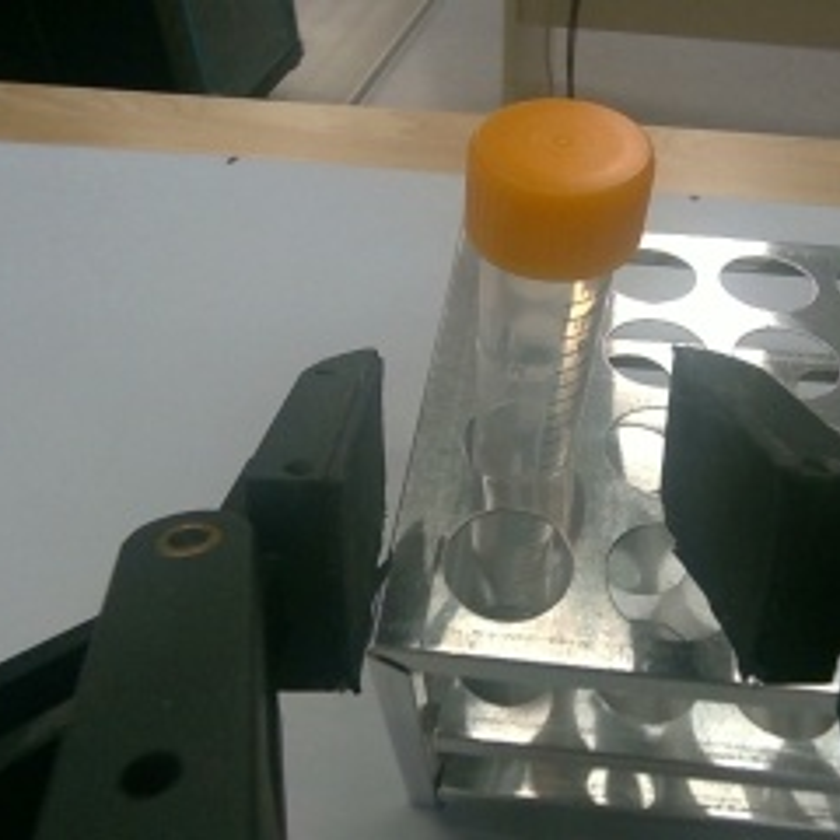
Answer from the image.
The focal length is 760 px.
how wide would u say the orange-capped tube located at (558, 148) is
~2.0 cm
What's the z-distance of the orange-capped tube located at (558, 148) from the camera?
~8.1 cm
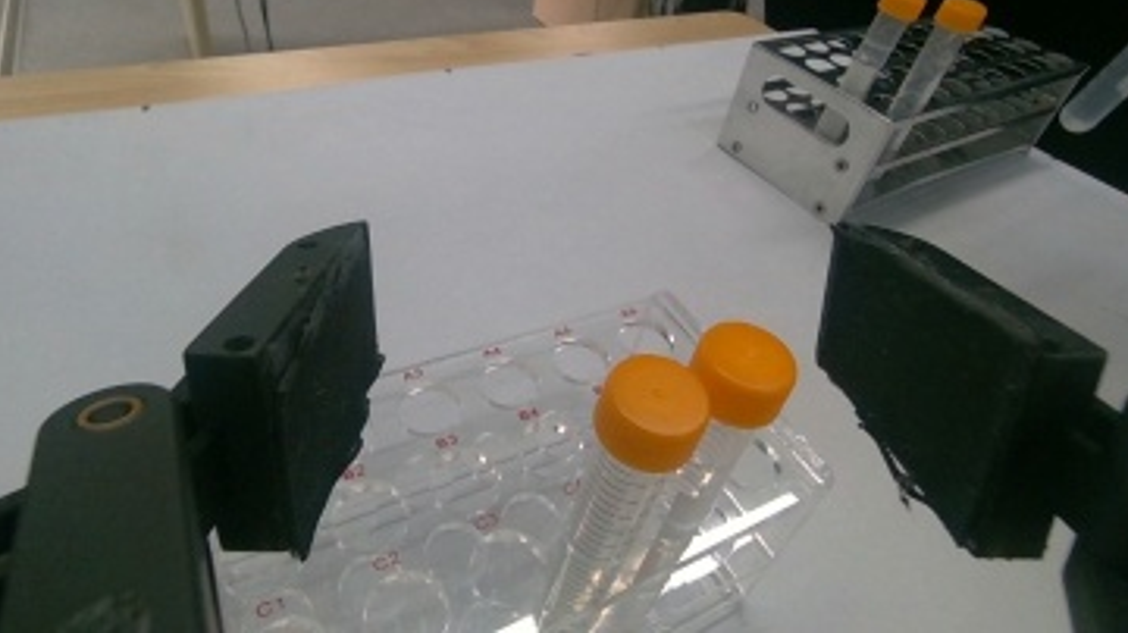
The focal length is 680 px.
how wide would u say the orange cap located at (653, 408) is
~2.0 cm
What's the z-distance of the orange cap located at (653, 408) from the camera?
~12.6 cm
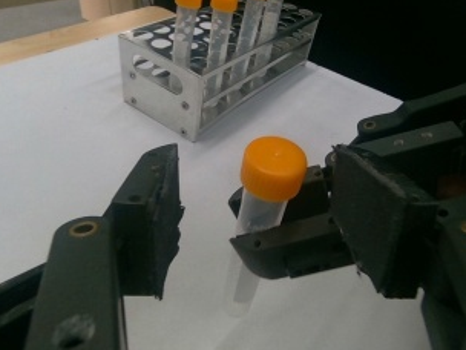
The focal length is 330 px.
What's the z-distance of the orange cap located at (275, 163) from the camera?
~10.9 cm
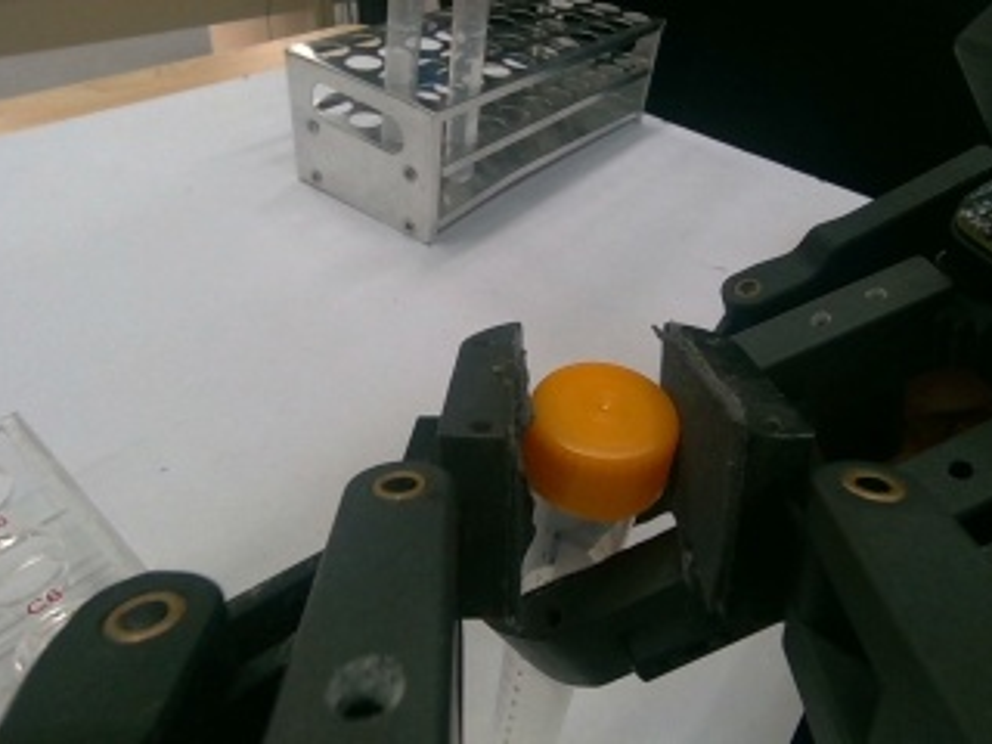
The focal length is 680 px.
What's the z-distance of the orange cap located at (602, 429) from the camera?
~9.6 cm
